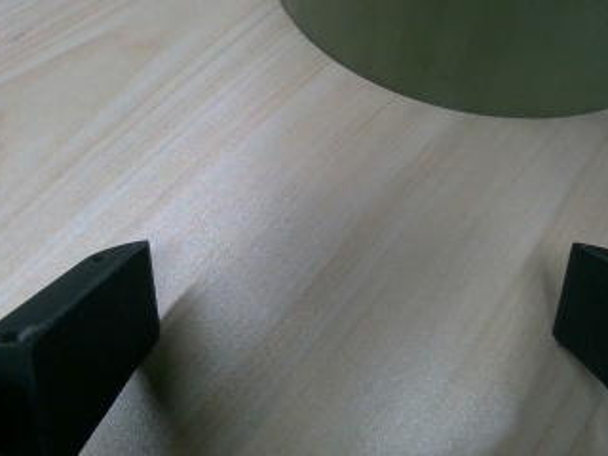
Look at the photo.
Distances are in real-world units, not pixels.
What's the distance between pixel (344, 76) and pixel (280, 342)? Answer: As the crow flies, pixel (344, 76) to pixel (280, 342) is 0.086 meters.
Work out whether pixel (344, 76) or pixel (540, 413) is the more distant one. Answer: Of pixel (344, 76) and pixel (540, 413), the camera is farther from pixel (344, 76).
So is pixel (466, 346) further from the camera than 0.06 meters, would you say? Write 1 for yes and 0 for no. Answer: 1
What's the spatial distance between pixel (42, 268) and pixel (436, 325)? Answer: The distance separating pixel (42, 268) and pixel (436, 325) is roughly 0.099 meters.
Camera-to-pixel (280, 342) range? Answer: Relative to the camera, pixel (280, 342) sits at a depth of 0.096 meters.
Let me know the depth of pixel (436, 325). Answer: The camera depth at pixel (436, 325) is 0.097 meters.
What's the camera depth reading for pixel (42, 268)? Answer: Judging by eye, pixel (42, 268) is 0.106 meters from the camera.
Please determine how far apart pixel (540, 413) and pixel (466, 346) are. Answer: Measured in 3D, the distance from pixel (540, 413) to pixel (466, 346) is 0.020 meters.
